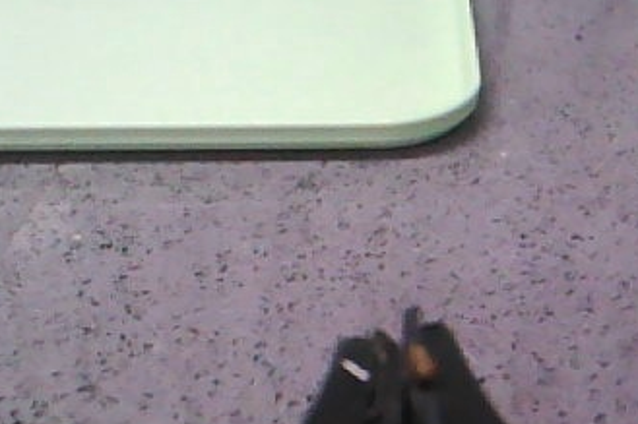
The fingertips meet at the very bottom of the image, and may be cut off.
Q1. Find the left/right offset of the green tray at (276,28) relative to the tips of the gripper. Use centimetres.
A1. Left 5.0 cm

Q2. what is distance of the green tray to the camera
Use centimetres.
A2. Approx. 41.1 cm

